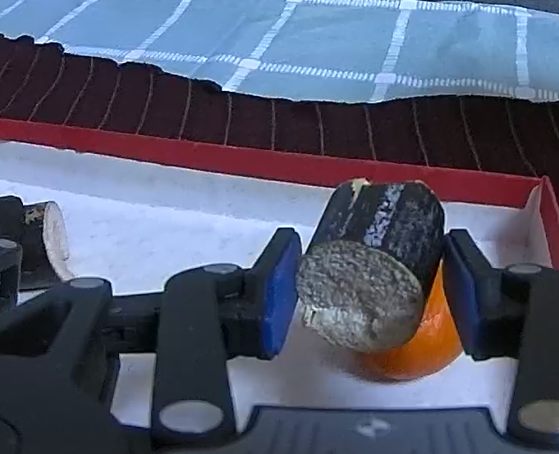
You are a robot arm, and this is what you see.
The distance from the camera to pixel x=31, y=263 is 23 cm.
Pixel x=368, y=149 is at a depth of 31 cm.
The direct distance between pixel x=378, y=65 and pixel x=330, y=424 works out to 35 cm.
The distance from the camera to pixel x=330, y=424 comes out to 6 cm.
Of pixel x=364, y=65 and pixel x=95, y=4, the camera is farther from pixel x=95, y=4.
The scene depth at pixel x=391, y=209 is 13 cm.
